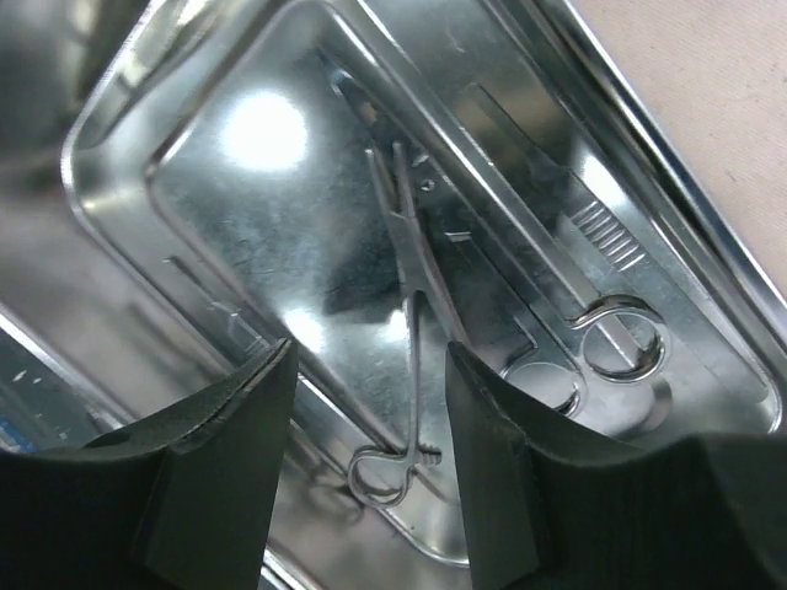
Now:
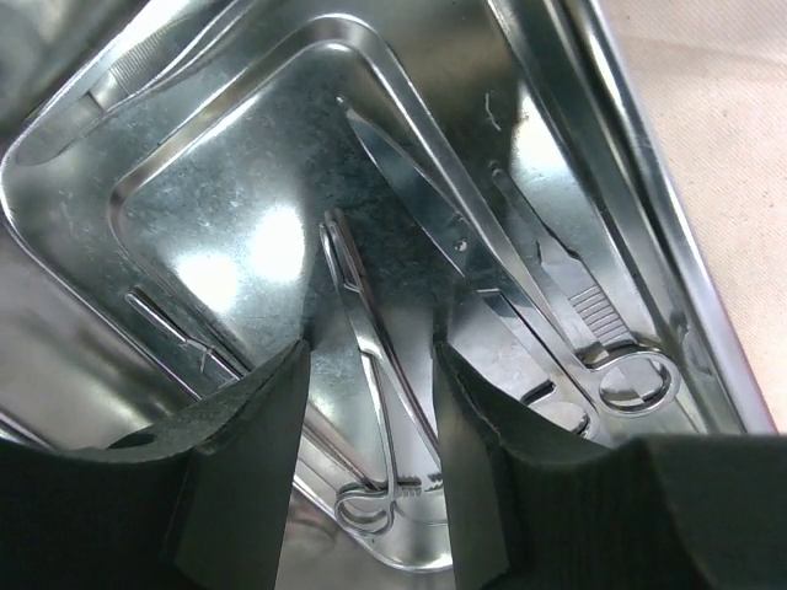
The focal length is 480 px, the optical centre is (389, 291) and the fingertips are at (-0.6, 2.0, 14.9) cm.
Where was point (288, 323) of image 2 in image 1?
[297, 276]
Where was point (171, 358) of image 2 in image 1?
[205, 323]
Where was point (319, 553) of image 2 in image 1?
[345, 524]
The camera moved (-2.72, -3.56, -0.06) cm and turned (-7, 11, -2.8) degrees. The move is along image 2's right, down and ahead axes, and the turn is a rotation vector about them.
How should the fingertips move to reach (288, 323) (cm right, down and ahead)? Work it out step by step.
Match in image 1: (297, 276)
Lens distortion: small
With the camera's turn undone = (297, 276) rotated by (7, -11, 2.8) degrees = (197, 207)
Parallax in y = 207 - 323 = -116 px
Pixels from centre = 207 - 291 = -84 px
Depth = (focal length * move down - pixels from centre * move ahead) / parallax = (480 * (-3.56) - (-84) * (-0.06)) / (-116) = (-1708.8 - 5.04) / (-116) = -1713.84 / (-116) = 14.8 cm
Right of the camera = (x - centre x) * depth / focal length = (288 - 389) * 14.8 / 480 = -3.1 cm
Down from the camera = (y - centre y) * depth / focal length = (323 - 291) * 14.8 / 480 = 1.0 cm
From the fingertips = (right, down, depth) - fingertips = (-3.1, 1.0, 14.8) - (-0.6, 2.0, 14.9) = (-2.5, -1.0, -0.1) cm
Between the fingers? maybe
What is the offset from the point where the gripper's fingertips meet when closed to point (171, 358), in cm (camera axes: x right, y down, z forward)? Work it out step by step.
Match in image 1: (205, 323)
Lens distortion: small
With the camera's turn undone = (205, 323) rotated by (7, -11, 2.8) degrees = (89, 252)
Parallax in y = 252 - 358 = -106 px
Pixels from centre = 252 - 291 = -39 px
Depth = (focal length * move down - pixels from centre * move ahead) / parallax = (480 * (-3.56) - (-39) * (-0.06)) / (-106) = (-1708.8 - 2.34) / (-106) = -1711.14 / (-106) = 16.1 cm
Right of the camera = (x - centre x) * depth / focal length = (171 - 389) * 16.1 / 480 = -7.3 cm
Down from the camera = (y - centre y) * depth / focal length = (358 - 291) * 16.1 / 480 = 2.2 cm
From the fingertips = (right, down, depth) - fingertips = (-7.3, 2.2, 16.1) - (-0.6, 2.0, 14.9) = (-6.7, 0.2, 1.2) cm
Between the fingers? no
